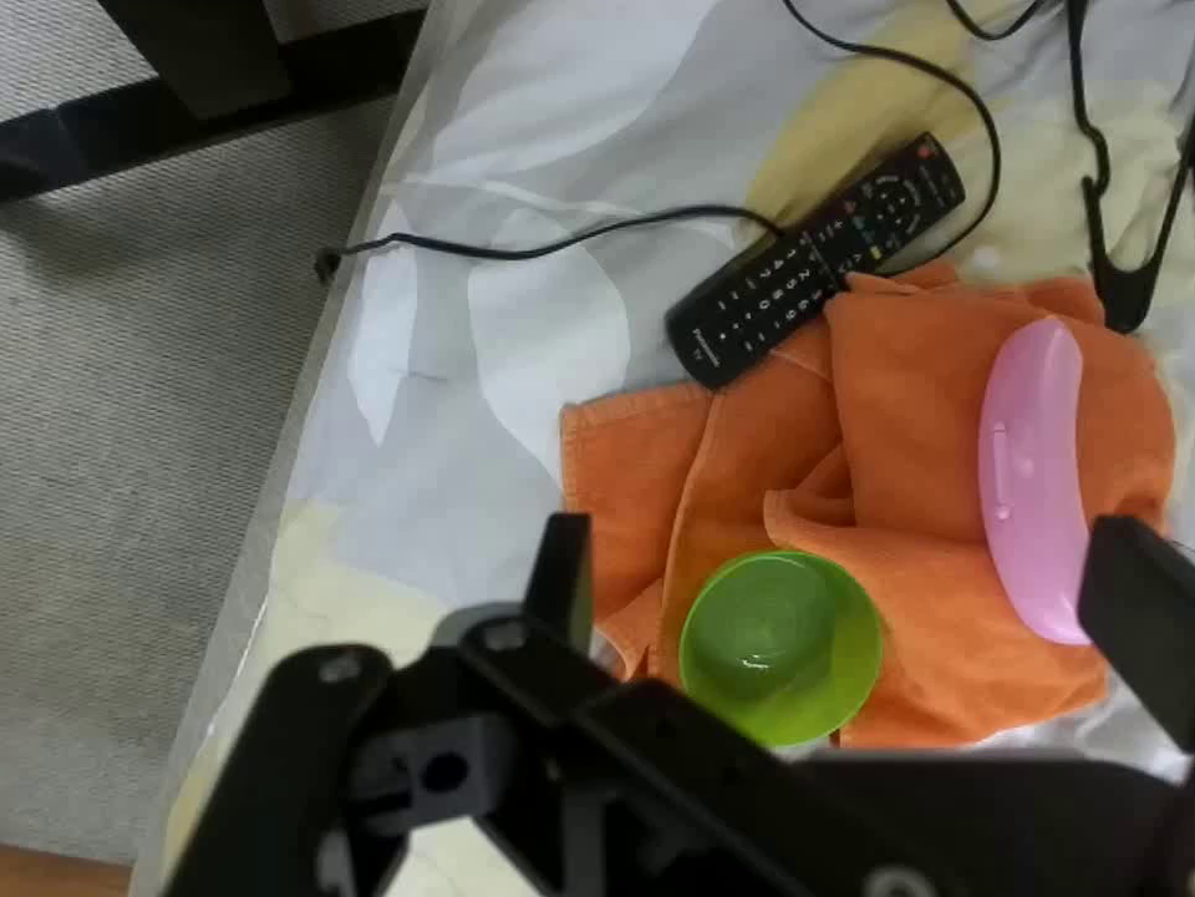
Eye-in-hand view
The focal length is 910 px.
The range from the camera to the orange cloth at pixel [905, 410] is 52.2cm.
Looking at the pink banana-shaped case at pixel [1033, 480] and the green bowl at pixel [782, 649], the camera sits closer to the pink banana-shaped case.
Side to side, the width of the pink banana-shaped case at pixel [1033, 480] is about 5.2cm.
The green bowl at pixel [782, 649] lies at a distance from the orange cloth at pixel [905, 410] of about 17.1cm.
